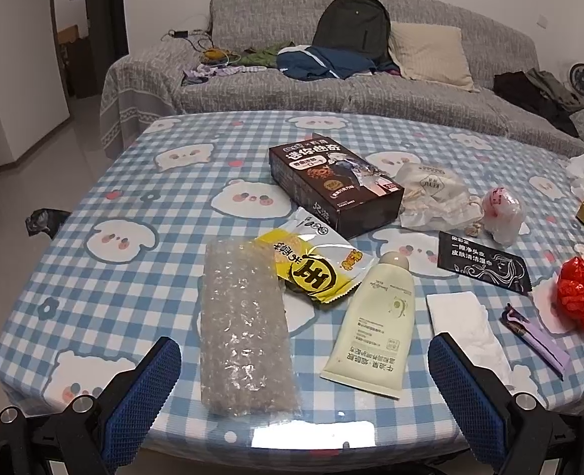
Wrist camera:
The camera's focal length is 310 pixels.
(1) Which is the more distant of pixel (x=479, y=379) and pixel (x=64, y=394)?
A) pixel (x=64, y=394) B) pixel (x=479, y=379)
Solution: A
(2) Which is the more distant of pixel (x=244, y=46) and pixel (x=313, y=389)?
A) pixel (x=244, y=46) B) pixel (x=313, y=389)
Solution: A
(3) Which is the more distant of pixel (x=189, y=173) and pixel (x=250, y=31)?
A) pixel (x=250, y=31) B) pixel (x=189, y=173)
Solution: A
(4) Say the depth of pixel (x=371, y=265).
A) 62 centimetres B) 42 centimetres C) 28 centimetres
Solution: C
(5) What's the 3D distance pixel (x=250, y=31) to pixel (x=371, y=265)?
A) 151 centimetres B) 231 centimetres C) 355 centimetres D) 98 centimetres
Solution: A
